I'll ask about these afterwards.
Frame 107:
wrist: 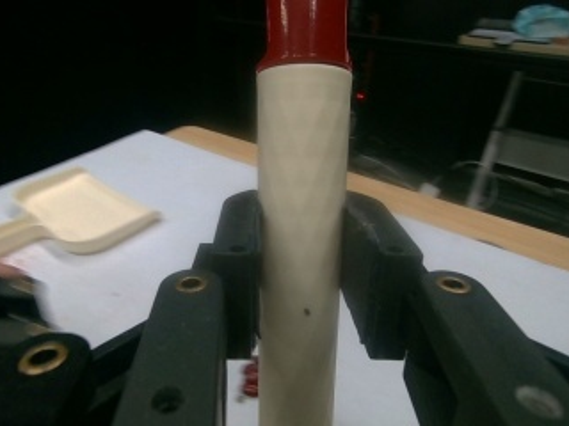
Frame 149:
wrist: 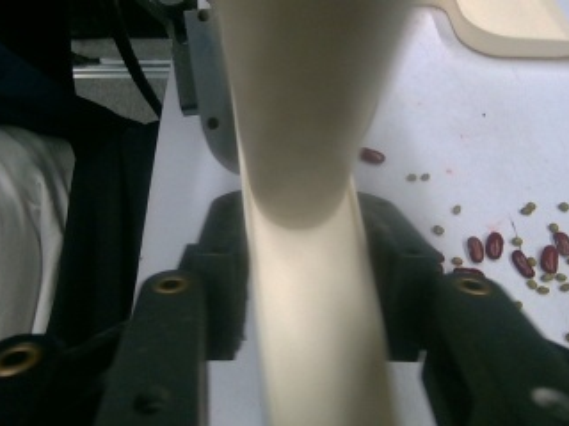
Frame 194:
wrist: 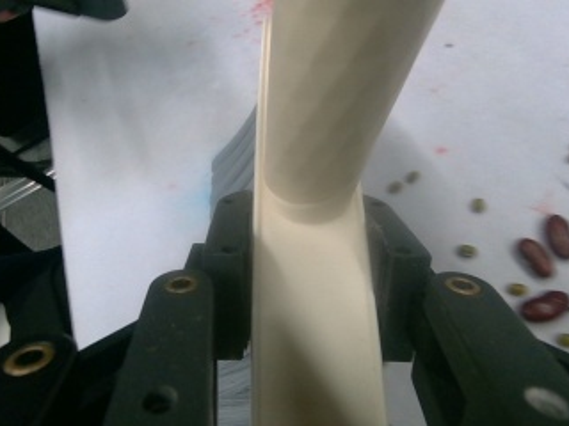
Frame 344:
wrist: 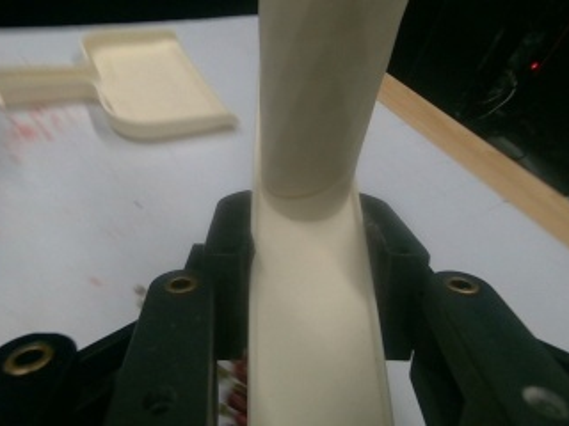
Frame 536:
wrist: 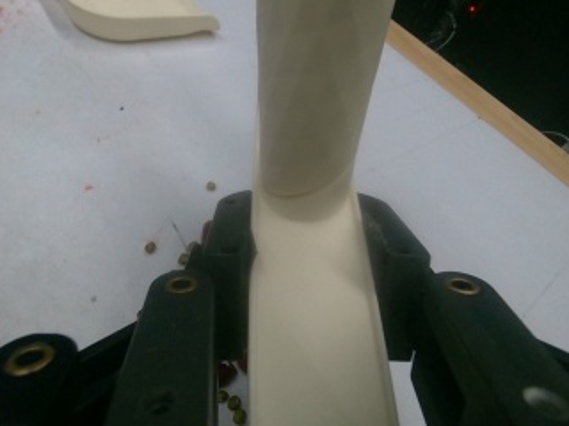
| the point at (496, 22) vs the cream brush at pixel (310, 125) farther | point at (496, 22) |
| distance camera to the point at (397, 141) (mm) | 288 |
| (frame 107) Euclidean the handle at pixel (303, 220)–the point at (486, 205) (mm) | 1715 |
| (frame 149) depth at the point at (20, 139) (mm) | 280 |
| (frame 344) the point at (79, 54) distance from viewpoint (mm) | 376 |
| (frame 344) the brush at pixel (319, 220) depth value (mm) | 95 |
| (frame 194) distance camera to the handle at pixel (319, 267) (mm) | 86 |
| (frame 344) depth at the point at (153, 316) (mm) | 63 |
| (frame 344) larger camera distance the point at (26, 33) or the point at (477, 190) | point at (26, 33) |
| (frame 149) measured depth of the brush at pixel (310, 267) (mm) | 87 |
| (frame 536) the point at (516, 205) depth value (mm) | 283 |
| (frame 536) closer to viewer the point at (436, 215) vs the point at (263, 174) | point at (263, 174) |
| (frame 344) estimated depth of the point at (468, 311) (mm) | 66 |
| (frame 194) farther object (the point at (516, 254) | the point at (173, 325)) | point at (516, 254) |
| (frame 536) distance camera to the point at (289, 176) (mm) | 96 |
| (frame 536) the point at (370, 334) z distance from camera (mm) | 76 |
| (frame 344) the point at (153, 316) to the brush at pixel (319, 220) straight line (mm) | 46 |
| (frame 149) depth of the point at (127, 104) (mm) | 1176 |
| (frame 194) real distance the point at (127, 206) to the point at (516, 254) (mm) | 175 |
